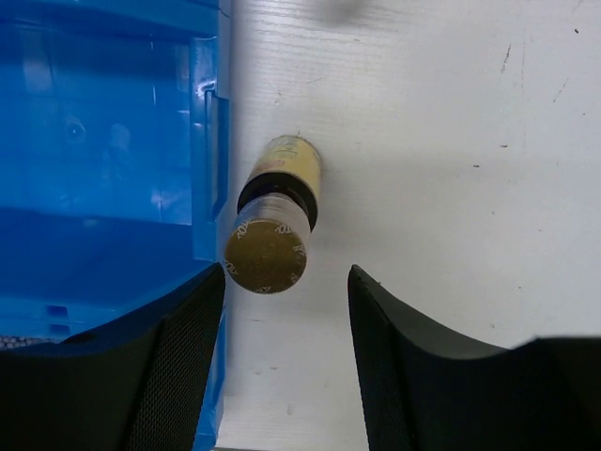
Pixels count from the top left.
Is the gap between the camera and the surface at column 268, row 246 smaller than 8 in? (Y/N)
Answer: Y
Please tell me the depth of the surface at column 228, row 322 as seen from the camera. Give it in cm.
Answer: ~31.4 cm
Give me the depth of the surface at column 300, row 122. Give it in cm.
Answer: ~25.1 cm
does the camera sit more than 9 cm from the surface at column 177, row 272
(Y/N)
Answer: Y
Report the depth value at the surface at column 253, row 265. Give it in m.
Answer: ~0.131 m
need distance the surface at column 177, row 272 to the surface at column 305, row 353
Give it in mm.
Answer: ~157 mm
